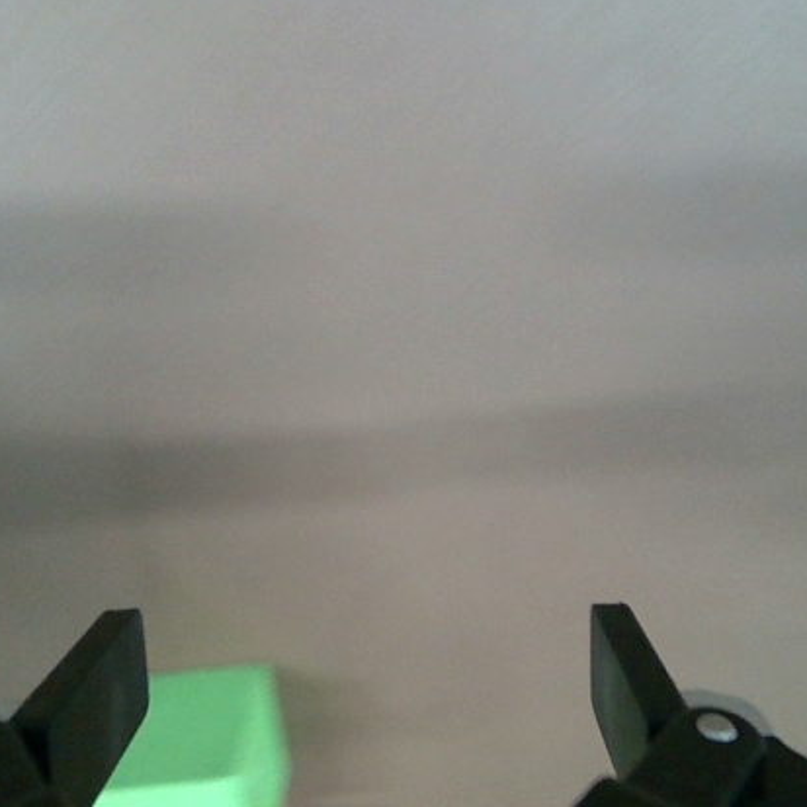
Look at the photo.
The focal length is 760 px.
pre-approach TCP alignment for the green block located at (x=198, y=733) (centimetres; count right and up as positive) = [-8, -11]
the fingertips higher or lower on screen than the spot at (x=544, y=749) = higher
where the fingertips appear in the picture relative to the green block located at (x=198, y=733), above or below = above
